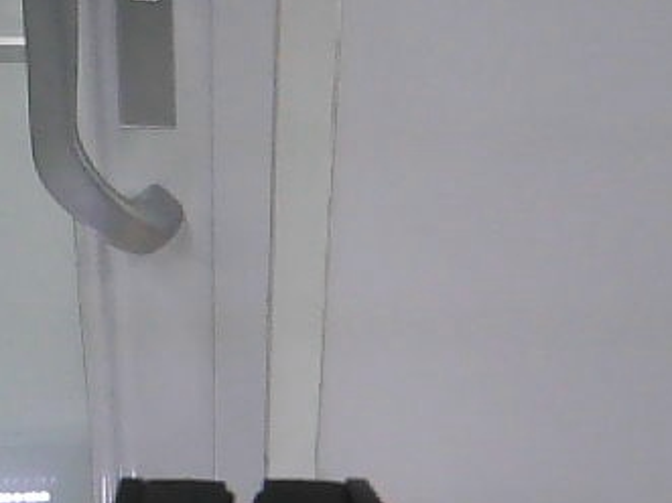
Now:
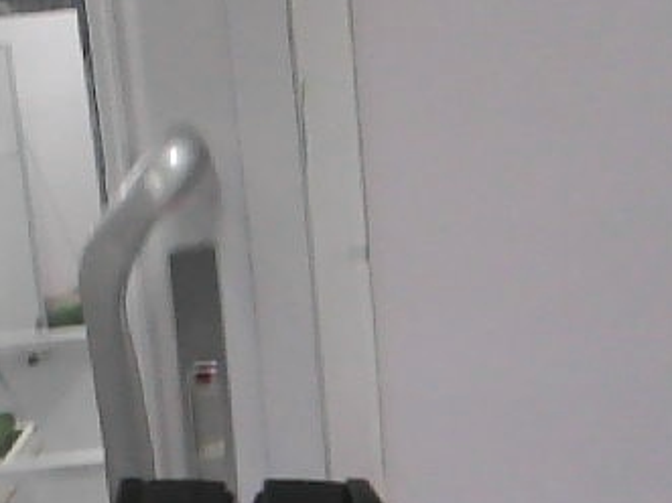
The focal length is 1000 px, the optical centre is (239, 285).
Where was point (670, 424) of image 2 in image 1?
out of view
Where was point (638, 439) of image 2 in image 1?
out of view
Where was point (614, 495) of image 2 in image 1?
[595, 4]
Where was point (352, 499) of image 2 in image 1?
on the gripper
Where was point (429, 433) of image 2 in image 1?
out of view
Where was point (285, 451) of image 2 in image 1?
out of view
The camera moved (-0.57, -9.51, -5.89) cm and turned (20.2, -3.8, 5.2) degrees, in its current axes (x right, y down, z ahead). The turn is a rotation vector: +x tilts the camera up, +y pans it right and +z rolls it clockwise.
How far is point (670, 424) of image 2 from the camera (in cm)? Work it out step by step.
Match in image 1: out of view, so can't triangulate
Depth ≈ 55.8 cm
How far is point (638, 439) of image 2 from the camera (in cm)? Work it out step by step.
Match in image 1: out of view, so can't triangulate
Depth ≈ 55.8 cm
